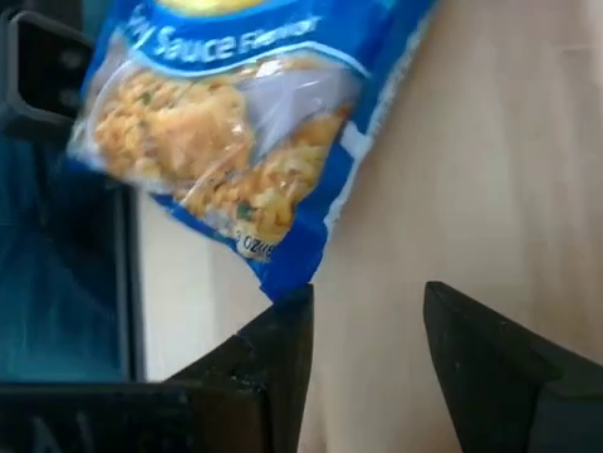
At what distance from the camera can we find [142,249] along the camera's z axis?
19.3cm

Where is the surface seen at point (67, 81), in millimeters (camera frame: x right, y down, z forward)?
(-95, -59, 172)

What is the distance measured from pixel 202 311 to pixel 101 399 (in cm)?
13.6

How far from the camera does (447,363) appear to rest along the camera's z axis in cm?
8.7

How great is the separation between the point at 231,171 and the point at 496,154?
2.90 inches

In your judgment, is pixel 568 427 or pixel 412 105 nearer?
pixel 568 427

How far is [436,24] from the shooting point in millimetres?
124

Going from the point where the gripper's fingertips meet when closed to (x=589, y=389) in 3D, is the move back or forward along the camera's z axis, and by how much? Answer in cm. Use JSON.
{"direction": "back", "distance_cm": 5.5}

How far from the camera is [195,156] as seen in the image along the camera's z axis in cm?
11.8

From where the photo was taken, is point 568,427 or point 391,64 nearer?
point 568,427

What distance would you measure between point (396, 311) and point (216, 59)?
0.091 m

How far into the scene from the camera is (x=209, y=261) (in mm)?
169

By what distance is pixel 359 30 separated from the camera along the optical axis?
9.8cm

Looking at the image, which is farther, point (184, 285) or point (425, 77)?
point (184, 285)

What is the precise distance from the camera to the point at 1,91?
0.162 meters

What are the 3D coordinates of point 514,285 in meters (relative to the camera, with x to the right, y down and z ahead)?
(0.057, 0.016, 0.106)

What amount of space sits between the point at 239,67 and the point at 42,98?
0.101 meters

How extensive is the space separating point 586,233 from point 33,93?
0.195m

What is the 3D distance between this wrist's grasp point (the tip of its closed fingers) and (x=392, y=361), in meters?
0.028

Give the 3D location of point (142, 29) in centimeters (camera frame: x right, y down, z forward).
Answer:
(-5.3, -6.6, 14.0)

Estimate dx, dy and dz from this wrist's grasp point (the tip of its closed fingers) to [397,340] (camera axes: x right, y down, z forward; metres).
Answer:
(0.012, 0.016, 0.014)

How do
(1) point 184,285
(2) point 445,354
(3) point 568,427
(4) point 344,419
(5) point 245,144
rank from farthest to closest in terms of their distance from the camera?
(1) point 184,285, (4) point 344,419, (5) point 245,144, (2) point 445,354, (3) point 568,427

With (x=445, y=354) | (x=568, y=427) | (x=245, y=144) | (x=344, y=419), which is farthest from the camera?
(x=344, y=419)

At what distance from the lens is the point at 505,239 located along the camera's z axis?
0.108 meters

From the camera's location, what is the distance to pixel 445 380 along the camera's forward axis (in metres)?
0.089

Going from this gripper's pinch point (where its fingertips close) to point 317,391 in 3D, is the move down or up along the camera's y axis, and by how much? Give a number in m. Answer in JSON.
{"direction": "down", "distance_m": 0.036}

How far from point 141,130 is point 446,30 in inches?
3.93
